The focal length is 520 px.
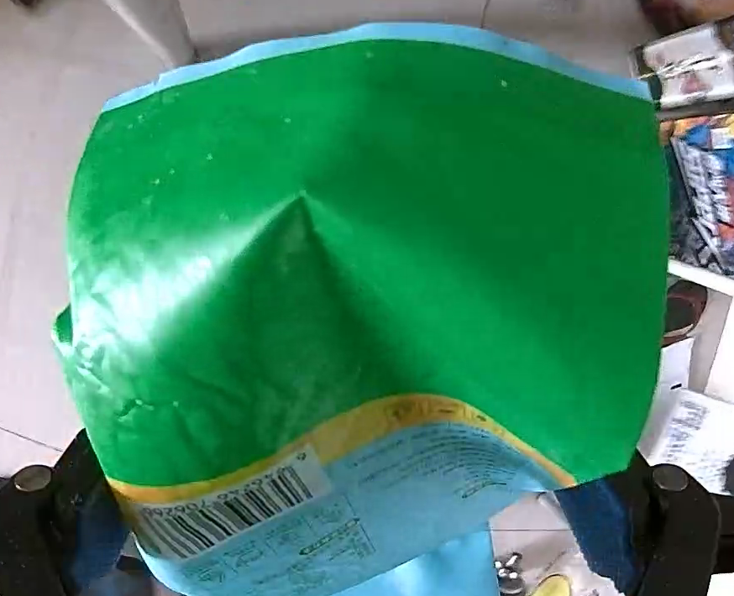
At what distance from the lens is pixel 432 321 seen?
65mm

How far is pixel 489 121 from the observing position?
6.6 centimetres

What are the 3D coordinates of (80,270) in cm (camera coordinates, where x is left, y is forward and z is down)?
(4.2, 6.6, -0.3)

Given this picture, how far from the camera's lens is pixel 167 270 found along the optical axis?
6.1cm

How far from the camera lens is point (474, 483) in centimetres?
8.6

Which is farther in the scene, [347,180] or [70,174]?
[70,174]

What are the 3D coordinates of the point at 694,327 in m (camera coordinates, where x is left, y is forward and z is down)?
(-0.656, 0.880, 0.079)

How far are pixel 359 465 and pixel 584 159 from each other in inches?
2.23

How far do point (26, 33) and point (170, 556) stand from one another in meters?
0.82

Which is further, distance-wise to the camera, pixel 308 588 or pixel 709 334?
pixel 709 334

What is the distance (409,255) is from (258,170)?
0.83 inches

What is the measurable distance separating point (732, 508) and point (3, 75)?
0.88 meters

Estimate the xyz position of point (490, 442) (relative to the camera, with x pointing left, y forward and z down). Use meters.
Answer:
(-0.020, 0.078, 0.023)

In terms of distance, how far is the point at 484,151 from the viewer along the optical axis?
0.07 meters

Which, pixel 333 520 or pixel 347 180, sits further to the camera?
pixel 333 520

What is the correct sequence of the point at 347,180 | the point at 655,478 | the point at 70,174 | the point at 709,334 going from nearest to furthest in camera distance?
the point at 347,180 → the point at 655,478 → the point at 70,174 → the point at 709,334

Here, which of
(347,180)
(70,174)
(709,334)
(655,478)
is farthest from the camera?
(709,334)

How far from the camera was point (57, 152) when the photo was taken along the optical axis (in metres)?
0.63

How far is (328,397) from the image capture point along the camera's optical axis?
0.226ft

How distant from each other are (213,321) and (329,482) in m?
0.03

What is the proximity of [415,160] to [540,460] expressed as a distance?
0.168 feet

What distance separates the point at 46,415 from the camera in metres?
0.70

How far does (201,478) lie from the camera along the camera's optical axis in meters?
0.07
